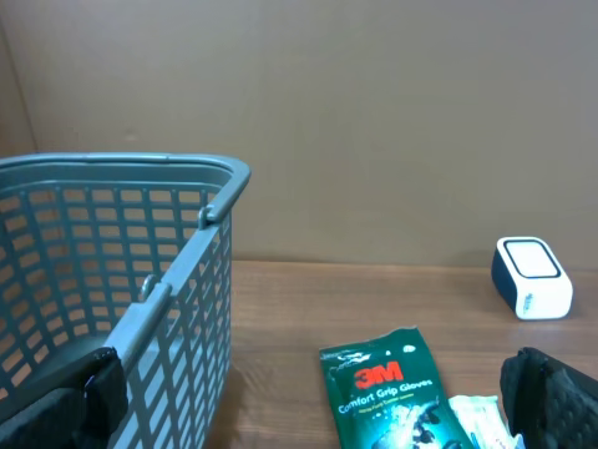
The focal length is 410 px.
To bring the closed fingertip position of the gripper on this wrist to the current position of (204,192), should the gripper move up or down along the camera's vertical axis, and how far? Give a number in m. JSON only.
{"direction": "up", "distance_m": 0.069}

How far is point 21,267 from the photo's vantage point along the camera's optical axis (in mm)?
487

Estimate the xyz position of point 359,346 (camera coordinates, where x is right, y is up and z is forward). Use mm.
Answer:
(83, -166, 550)

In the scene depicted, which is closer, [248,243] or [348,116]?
[348,116]

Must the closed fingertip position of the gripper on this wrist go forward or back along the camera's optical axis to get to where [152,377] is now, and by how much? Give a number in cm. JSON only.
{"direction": "forward", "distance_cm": 15.3}

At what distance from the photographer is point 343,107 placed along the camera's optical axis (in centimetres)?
66.4

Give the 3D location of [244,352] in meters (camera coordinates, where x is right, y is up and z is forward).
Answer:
(-0.076, -0.180, 0.575)

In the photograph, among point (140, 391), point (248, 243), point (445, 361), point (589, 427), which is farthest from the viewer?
point (248, 243)

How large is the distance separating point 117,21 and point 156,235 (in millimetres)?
377

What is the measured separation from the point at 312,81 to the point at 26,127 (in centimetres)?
52.3

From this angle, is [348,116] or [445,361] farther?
[348,116]

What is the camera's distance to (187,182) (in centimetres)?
46.0

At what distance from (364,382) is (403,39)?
49.5 centimetres

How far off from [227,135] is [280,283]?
276 mm

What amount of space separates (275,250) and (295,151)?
20.3 cm

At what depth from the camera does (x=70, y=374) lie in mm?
79

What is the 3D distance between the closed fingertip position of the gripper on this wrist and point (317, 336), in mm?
522

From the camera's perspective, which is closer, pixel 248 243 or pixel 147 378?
pixel 147 378

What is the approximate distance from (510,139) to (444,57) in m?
0.18

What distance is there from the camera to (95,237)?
0.51 meters

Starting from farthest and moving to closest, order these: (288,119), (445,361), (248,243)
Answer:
(248,243)
(288,119)
(445,361)

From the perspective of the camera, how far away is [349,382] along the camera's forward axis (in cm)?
49.0

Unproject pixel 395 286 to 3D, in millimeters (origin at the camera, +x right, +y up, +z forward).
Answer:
(171, -109, 706)

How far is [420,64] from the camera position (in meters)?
0.62

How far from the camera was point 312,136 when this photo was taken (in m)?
0.69

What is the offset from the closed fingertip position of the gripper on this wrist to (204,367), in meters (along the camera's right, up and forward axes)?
(-0.086, -0.091, 0.263)

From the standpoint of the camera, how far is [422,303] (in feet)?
2.16
